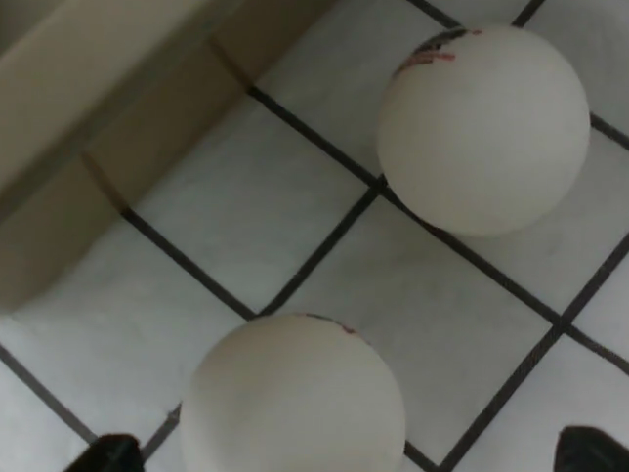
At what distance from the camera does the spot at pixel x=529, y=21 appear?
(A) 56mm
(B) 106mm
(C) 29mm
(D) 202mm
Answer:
D
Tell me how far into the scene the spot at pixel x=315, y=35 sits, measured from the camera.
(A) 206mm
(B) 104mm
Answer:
A
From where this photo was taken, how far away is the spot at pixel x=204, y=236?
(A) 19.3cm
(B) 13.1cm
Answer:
A
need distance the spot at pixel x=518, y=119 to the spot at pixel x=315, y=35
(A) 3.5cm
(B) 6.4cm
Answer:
B
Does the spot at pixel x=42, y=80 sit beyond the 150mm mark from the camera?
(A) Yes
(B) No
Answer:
B
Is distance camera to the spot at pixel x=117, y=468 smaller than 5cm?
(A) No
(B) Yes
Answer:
A
